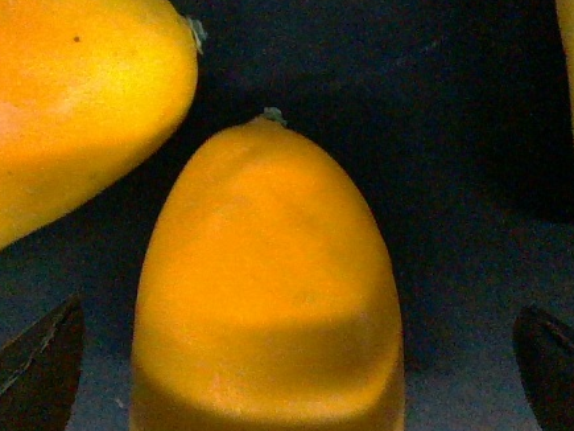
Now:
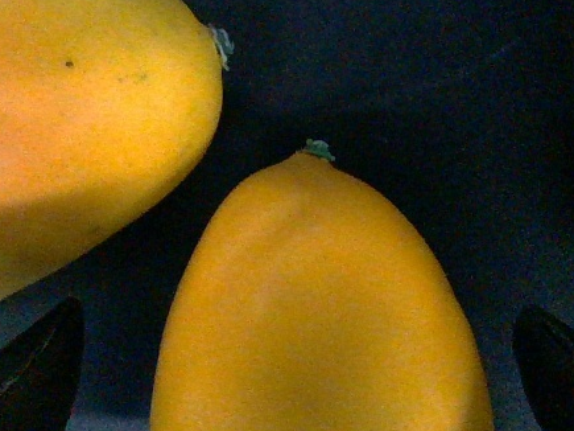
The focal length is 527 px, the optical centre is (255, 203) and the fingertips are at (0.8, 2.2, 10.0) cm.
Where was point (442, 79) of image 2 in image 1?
[383, 68]
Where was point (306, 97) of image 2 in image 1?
[271, 80]
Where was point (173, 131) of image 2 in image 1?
[157, 98]
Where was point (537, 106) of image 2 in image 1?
[460, 91]
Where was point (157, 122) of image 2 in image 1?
[144, 90]
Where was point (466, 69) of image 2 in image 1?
[402, 59]
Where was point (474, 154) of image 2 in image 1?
[408, 128]
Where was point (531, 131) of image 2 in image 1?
[454, 110]
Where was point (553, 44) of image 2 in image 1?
[471, 38]
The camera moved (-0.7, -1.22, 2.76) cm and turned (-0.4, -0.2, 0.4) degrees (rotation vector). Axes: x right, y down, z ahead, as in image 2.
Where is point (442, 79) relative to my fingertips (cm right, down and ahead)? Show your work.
Same point in image 1: (383, 68)
Lens distortion: small
With the camera's turn undone = (383, 68) rotated by (0.4, 0.2, -0.4) degrees = (384, 63)
Shift in x = 384 - 442 = -58 px
Pixels from centre = 384 - 255 = 129 px
Depth = (focal length * move right - pixels from centre * move ahead) / shift = (527 * (-0.7) - 129 * 2.76) / (-58) = (-368.9 - 356.04) / (-58) = -724.94 / (-58) = 12.5 cm
Right of the camera = (x - centre x) * depth / focal length = (442 - 255) * 12.5 / 527 = 4.4 cm
Down from the camera = (y - centre y) * depth / focal length = (79 - 203) * 12.5 / 527 = -2.9 cm
Offset = (right, down, depth) - fingertips = (4.4, -2.9, 12.5) - (0.8, 2.2, 10.0) = (3.6, -5.1, 2.5) cm
Between the fingers? no
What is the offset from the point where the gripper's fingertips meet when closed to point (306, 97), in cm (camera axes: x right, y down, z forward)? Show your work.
Same point in image 1: (271, 80)
Lens distortion: small
With the camera's turn undone = (271, 80) rotated by (0.4, 0.2, -0.4) degrees = (272, 76)
Shift in x = 272 - 306 = -34 px
Pixels from centre = 272 - 255 = 17 px
Depth = (focal length * move right - pixels from centre * move ahead) / shift = (527 * (-0.7) - 17 * 2.76) / (-34) = (-368.9 - 46.92) / (-34) = -415.82 / (-34) = 12.2 cm
Right of the camera = (x - centre x) * depth / focal length = (306 - 255) * 12.2 / 527 = 1.2 cm
Down from the camera = (y - centre y) * depth / focal length = (97 - 203) * 12.2 / 527 = -2.5 cm
Offset = (right, down, depth) - fingertips = (1.2, -2.5, 12.2) - (0.8, 2.2, 10.0) = (0.4, -4.7, 2.2) cm
Between the fingers? no
